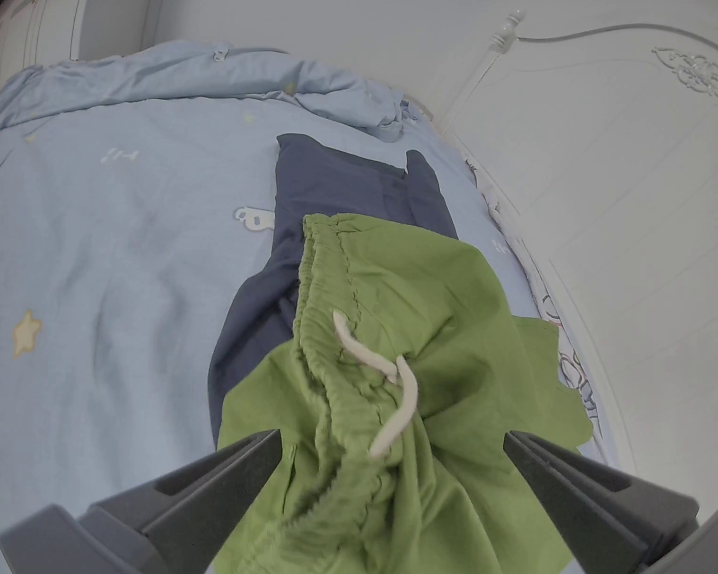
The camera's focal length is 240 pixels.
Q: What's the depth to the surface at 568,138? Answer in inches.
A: 14.3 inches.
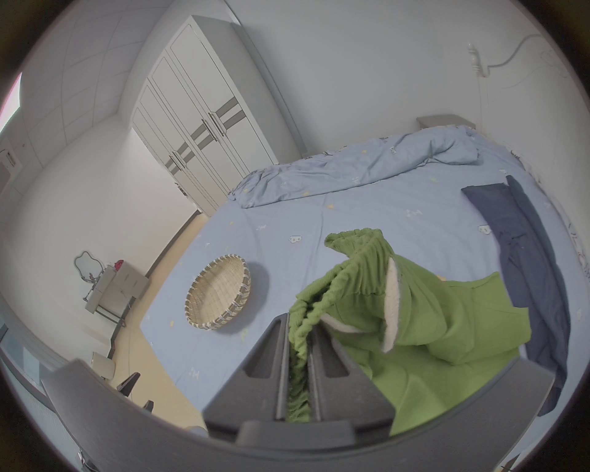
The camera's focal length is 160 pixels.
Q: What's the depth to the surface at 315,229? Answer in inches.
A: 22.3 inches.
